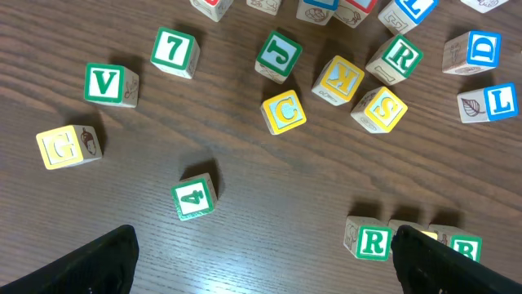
[INFO] the yellow block @ (59,145) width estimate: 3.0 cm
